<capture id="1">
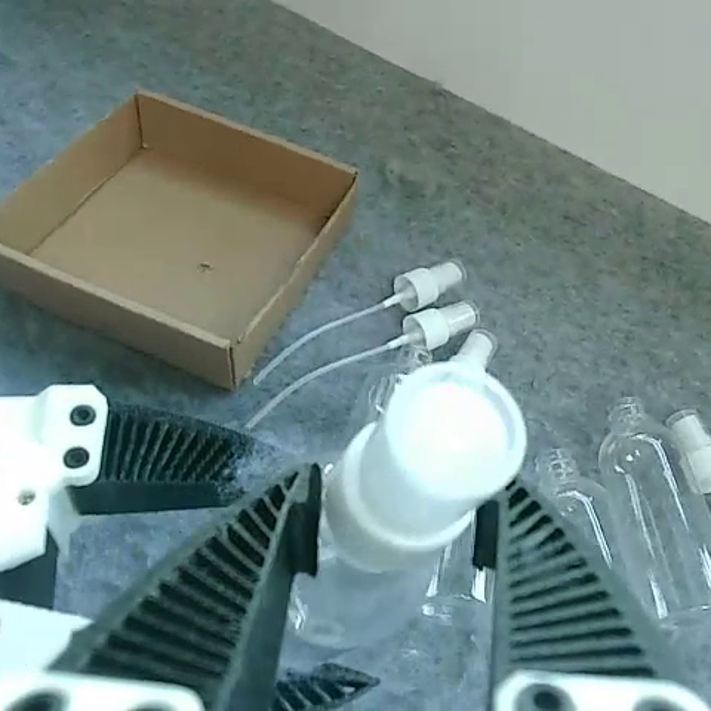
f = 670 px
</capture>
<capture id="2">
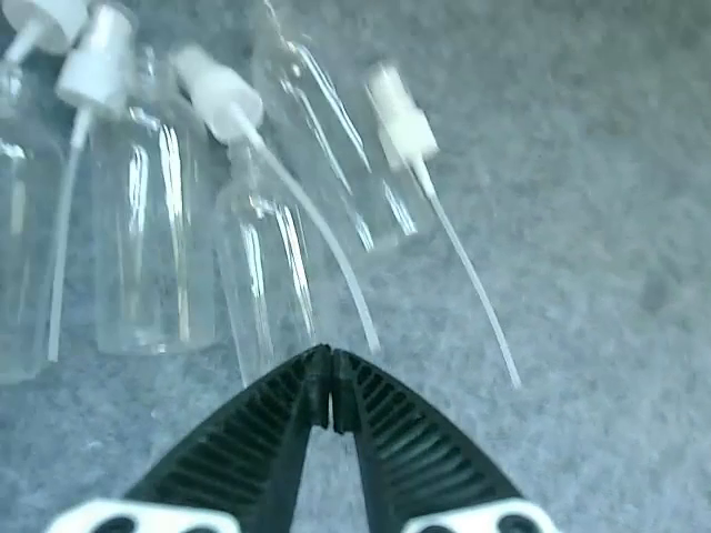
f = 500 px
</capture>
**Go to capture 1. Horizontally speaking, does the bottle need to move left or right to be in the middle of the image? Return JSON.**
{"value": "left"}

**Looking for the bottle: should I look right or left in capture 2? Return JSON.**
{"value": "left"}

